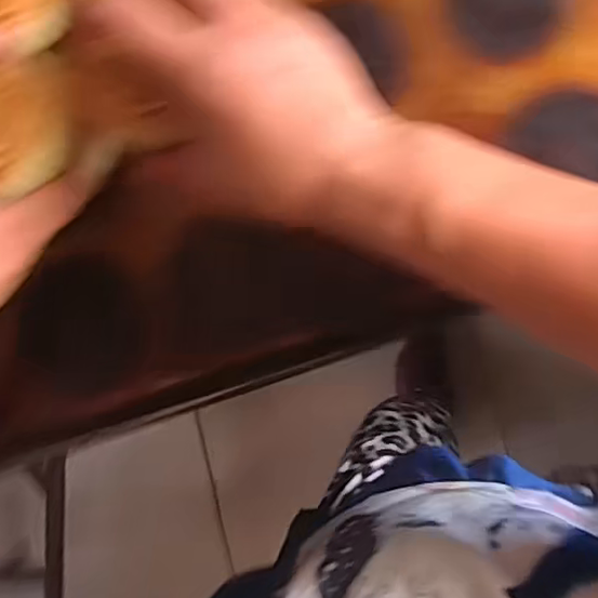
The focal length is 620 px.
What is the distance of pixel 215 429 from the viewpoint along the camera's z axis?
56.27 inches

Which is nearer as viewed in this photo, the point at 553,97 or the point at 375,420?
the point at 553,97

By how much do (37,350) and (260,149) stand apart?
214 millimetres

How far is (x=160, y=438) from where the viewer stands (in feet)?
4.645

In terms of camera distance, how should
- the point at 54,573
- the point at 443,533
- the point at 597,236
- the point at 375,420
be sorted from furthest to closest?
the point at 54,573 > the point at 375,420 > the point at 443,533 > the point at 597,236

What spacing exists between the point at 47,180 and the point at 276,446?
1.186 metres

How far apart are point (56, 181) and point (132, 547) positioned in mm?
1263

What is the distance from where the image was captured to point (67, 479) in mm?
1371

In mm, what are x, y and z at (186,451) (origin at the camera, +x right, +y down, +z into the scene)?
(-229, 313, 1425)

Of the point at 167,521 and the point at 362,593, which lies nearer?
the point at 362,593

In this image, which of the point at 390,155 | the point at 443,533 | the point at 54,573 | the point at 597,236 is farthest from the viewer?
the point at 54,573

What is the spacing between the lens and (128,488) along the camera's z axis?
4.620ft

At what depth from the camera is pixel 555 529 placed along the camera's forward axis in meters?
0.325

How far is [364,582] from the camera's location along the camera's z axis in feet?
1.020

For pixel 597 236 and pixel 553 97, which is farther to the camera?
pixel 553 97

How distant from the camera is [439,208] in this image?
224 mm

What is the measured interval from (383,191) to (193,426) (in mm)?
1259

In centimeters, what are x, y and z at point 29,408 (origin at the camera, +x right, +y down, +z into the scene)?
(-15.1, 5.9, 38.9)

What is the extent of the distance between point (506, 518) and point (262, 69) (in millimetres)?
265

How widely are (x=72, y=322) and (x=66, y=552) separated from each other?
1.150 m

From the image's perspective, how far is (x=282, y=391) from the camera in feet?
4.690

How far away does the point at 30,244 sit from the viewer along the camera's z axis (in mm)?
308

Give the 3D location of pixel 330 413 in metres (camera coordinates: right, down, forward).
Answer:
(0.075, 0.242, 1.414)
